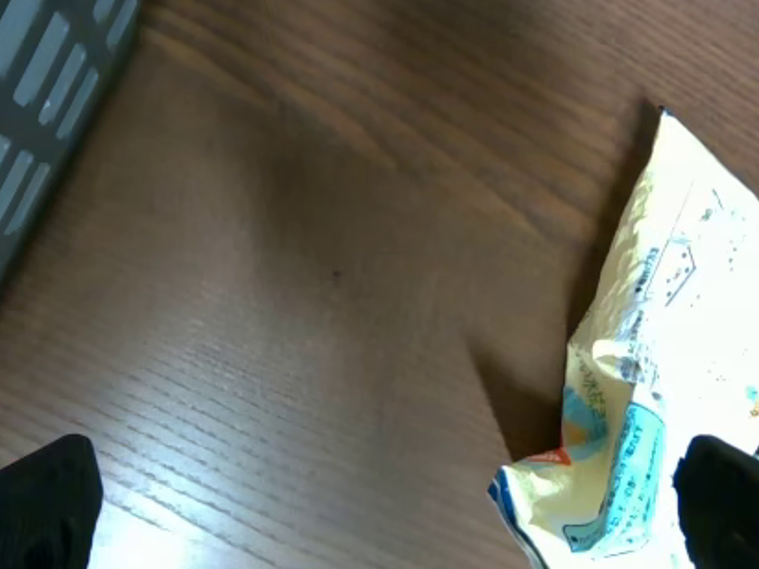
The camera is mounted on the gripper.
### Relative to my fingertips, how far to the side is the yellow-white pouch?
right 5.5 in

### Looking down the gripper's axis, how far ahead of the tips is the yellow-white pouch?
around 5.7 in

